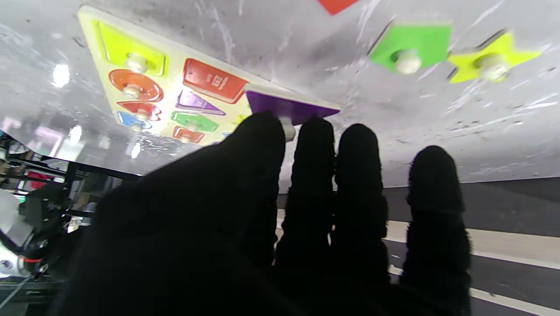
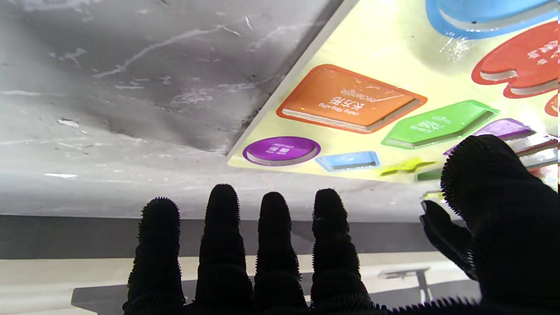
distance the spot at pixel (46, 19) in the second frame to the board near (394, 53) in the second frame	10.5 cm.
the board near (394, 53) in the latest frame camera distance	8.0 cm.
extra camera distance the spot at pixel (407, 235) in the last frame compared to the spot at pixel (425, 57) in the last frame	68.4 cm.
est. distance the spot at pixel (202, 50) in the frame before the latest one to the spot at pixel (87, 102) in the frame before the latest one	20.7 cm.
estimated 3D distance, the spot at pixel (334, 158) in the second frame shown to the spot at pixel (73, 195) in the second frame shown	26.7 cm.
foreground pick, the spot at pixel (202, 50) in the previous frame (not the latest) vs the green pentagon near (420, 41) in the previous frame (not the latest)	The green pentagon near (420, 41) in the previous frame (not the latest).
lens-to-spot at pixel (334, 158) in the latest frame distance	17.2 cm.
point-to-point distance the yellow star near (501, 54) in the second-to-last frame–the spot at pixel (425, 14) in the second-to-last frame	5.7 cm.
